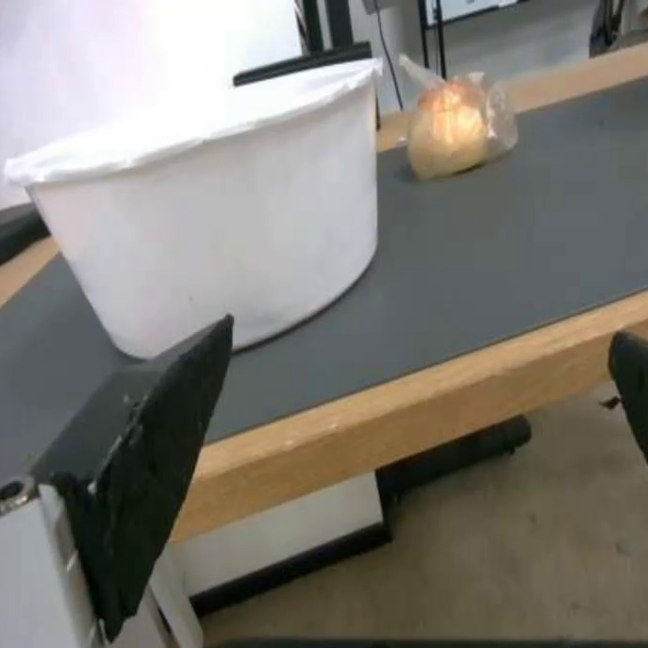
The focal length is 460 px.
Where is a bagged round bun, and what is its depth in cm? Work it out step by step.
Location: (448, 128)
Opposite edges: (409, 131), (486, 127)
Span in the image = √((486 - 409)² + (131 - 127)²) = 77 px
Physical span ≈ 7.2 cm
Depth = focal length · physical span / span in the image = 460 · 7.2 / 77 = 43.0 cm
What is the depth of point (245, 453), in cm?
22.1
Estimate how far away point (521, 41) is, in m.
2.93
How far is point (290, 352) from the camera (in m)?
0.27
